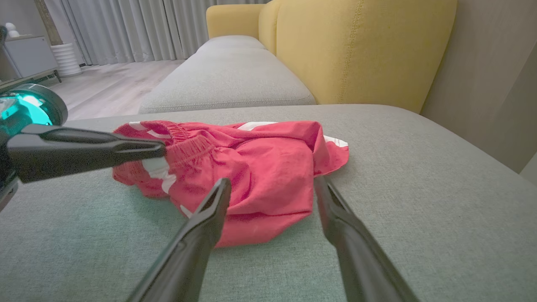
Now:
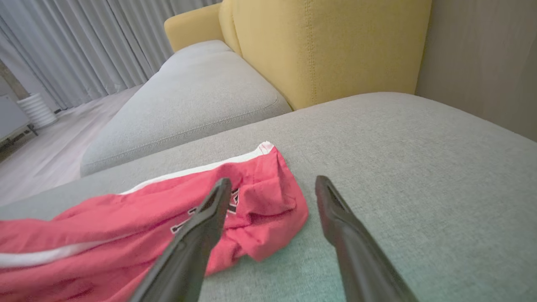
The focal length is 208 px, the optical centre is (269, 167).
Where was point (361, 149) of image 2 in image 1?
[374, 129]
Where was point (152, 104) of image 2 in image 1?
[205, 75]
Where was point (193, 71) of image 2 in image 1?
[236, 58]
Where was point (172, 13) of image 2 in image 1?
[215, 2]
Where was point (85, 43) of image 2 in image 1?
[127, 9]
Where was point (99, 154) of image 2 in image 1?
[160, 102]
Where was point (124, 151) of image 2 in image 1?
[182, 104]
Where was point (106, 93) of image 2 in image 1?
[133, 59]
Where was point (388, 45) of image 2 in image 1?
[404, 74]
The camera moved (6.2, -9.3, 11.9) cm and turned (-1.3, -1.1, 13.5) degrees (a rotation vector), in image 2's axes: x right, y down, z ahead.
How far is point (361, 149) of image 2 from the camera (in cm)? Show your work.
In image 1: (374, 129)
Lens distortion: small
Without the rotation = (374, 129) rotated by (1.3, 1.1, -13.5) degrees = (367, 99)
Disparity in y = 99 − 149 = -50 px
Pixels from centre = 99 − 167 = -68 px
Depth = (focal length × move down − pixels from centre × move ahead) ÷ disparity = (208 × (-9.3) − (-68) × 11.9) ÷ (-50) = (-1934.4 − (-809.2)) ÷ (-50) = -1125.2 ÷ (-50) = 22.5 cm
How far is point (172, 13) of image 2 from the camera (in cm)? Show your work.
In image 1: (215, 2)
Lens distortion: small
Without the rotation = (215, 2) rotated by (1.3, 1.1, -13.5) degrees = (180, 12)
Disparity in x = 180 − 172 = 8 px, too small to triangulate
Depth ≈ 279.2 cm
